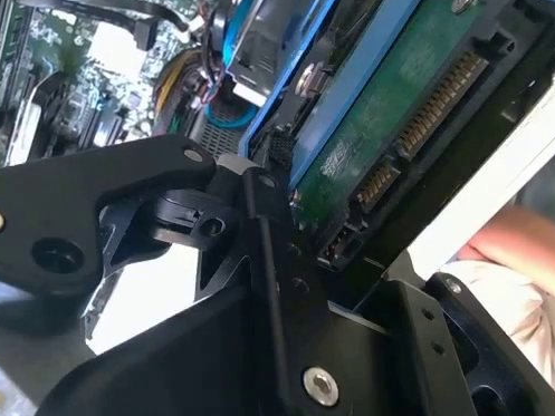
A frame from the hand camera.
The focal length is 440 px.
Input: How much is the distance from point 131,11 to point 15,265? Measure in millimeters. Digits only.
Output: 239
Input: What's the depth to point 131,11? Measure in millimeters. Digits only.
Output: 260
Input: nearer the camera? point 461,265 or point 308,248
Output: point 308,248
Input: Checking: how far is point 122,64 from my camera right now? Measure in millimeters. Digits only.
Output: 393
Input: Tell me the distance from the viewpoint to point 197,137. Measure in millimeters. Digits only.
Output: 317
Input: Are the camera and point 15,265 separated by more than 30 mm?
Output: yes
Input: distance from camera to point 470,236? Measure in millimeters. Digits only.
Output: 537
